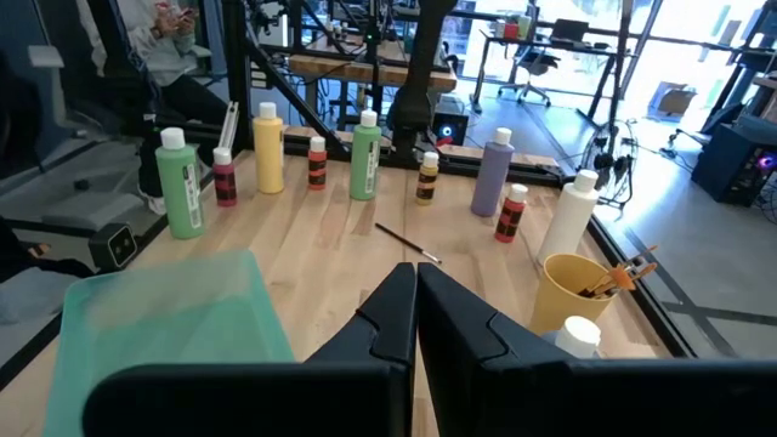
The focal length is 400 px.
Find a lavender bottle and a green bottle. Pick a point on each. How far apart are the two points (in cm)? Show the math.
Lavender bottle: at (494, 177), depth ~ 70.5 cm
Green bottle: at (177, 182), depth ~ 54.9 cm
Gap across the image ~ 48.5 cm
Depth gap = 70.5 - 54.9 = 15.6 cm
Straight-line distance = sqrt(gap across the image**2 + depth gap**2) = sqrt(48.5**2 + 15.6**2) = 50.9 cm
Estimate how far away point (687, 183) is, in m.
3.144
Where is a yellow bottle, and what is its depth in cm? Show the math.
Location: (268, 149)
Edge pixels: (266, 102), (270, 193)
Apparent span = sqrt((270 - 266)**2 + (193 - 102)**2) = 91 px
Real span ~ 16.2 cm
Depth = focal length * real span / apparent span = 400 * 16.2 / 91 = 71.2 cm
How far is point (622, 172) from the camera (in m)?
2.506
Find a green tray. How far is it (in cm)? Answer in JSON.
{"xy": [171, 317], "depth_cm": 46.4}
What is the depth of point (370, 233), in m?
0.659
